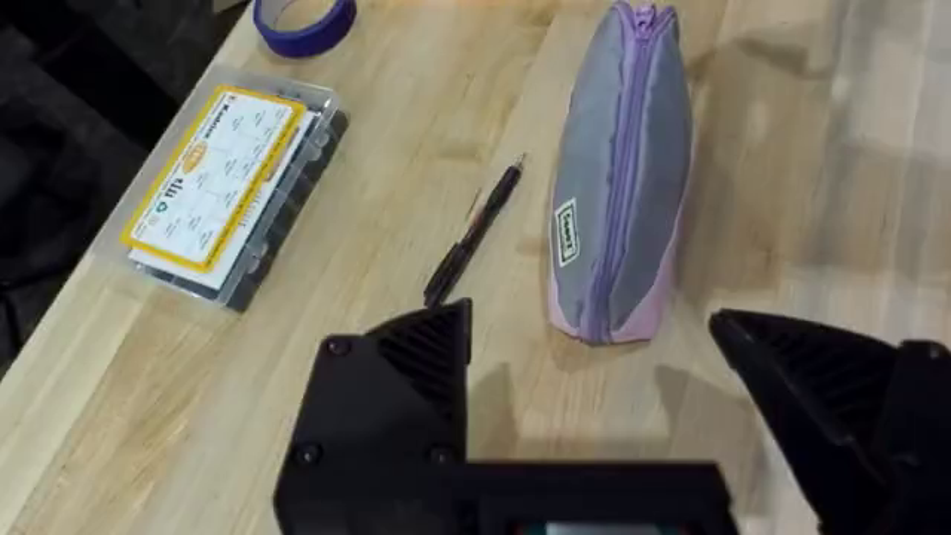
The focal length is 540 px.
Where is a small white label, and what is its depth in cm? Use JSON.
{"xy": [566, 222], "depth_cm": 32.1}
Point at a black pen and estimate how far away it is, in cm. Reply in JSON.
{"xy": [456, 259], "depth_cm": 39.7}
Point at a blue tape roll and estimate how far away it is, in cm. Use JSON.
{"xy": [308, 42], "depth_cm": 49.9}
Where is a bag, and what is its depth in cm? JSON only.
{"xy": [626, 140], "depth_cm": 30.7}
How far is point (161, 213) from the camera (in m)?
0.426
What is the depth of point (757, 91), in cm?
41.2
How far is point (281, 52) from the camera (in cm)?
51.4
